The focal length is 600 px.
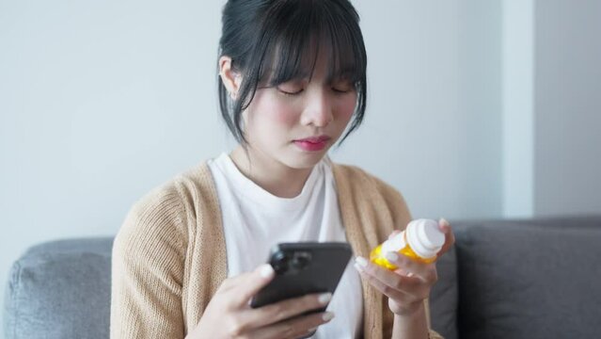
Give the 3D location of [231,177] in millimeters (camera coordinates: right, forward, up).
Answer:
(-107, 928, -12)

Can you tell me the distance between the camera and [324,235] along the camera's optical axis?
36.5 inches

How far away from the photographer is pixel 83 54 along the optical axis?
118 cm

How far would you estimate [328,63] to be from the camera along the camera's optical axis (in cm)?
79

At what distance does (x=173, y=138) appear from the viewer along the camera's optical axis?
1241 millimetres

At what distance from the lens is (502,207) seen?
58.6 inches

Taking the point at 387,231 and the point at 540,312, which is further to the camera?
the point at 540,312

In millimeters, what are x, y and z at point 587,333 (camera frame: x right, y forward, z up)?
(557, 1156, -319)

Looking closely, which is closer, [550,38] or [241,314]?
[241,314]

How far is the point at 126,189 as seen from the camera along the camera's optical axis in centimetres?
123

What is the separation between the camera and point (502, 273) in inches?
47.3

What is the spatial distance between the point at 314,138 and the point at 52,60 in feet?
2.10

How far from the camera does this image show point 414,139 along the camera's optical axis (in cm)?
140

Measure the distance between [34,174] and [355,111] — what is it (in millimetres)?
677

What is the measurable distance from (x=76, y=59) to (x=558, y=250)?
1043 millimetres

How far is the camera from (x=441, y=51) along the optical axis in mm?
1405

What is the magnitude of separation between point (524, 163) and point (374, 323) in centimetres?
72

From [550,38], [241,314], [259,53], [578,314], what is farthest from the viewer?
[550,38]

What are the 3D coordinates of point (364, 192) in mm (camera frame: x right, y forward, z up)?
(110, 1020, -39)

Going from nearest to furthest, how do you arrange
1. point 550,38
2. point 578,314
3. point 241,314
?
1. point 241,314
2. point 578,314
3. point 550,38

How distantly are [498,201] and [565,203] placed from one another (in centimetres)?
16

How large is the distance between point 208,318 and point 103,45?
2.37ft
